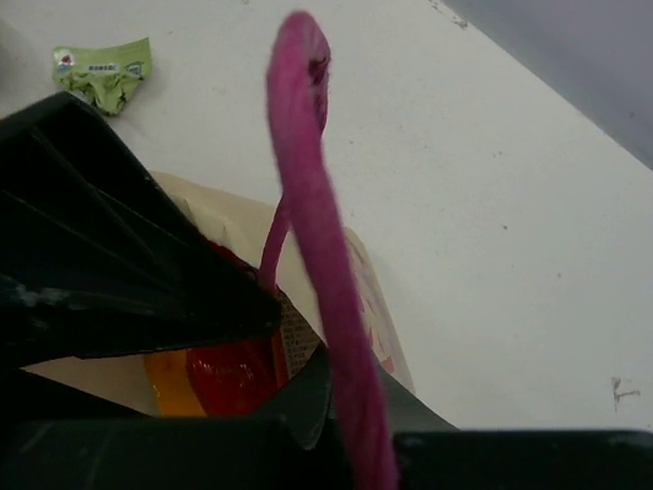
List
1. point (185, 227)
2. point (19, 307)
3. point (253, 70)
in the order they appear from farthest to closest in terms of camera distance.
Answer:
1. point (253, 70)
2. point (185, 227)
3. point (19, 307)

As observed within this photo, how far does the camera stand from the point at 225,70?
0.467m

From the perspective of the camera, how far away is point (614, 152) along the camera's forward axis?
544 mm

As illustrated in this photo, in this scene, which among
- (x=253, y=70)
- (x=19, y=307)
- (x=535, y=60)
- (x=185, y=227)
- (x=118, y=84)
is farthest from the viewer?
(x=535, y=60)

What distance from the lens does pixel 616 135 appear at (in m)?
0.554

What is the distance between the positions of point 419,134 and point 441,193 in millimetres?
66

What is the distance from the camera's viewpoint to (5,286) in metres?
0.085

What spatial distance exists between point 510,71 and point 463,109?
8.4cm

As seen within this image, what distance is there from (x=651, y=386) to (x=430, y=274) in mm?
266

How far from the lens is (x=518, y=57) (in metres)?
0.552

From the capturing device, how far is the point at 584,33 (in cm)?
51.9

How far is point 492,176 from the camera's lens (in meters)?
0.501

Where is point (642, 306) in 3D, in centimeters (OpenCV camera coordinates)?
(34.1, 6.6, 49.7)

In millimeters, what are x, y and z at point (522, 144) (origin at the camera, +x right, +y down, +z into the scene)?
(213, -109, 519)

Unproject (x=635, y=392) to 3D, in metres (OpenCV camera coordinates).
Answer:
(0.316, 0.150, 0.468)

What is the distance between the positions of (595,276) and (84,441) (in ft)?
1.809

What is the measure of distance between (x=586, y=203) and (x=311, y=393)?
51.9cm

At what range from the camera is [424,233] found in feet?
1.527

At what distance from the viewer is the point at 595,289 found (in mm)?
491

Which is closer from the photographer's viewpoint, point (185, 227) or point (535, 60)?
point (185, 227)

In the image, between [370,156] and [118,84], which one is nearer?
[118,84]

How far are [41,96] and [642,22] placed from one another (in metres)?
0.570
